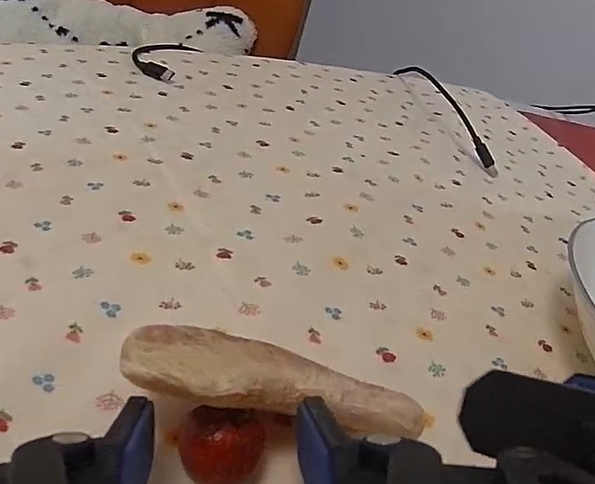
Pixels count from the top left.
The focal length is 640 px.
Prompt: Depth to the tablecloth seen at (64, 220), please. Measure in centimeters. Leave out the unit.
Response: 25.6

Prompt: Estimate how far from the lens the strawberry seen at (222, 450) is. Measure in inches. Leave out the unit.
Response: 6.4

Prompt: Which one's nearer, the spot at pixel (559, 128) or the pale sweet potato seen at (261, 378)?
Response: pale sweet potato seen at (261, 378)

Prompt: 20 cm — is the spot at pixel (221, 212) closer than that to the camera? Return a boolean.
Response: false

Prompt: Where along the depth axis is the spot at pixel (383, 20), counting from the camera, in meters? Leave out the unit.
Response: 1.546

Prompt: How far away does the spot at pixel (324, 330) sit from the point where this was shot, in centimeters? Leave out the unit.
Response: 24.4

